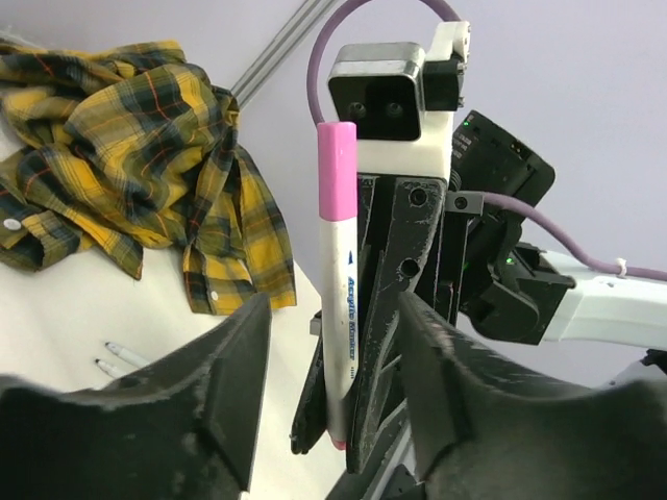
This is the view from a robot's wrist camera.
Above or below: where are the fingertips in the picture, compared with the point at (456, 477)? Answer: above
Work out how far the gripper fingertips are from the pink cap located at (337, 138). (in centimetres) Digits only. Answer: 5.8
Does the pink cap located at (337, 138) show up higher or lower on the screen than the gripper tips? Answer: higher
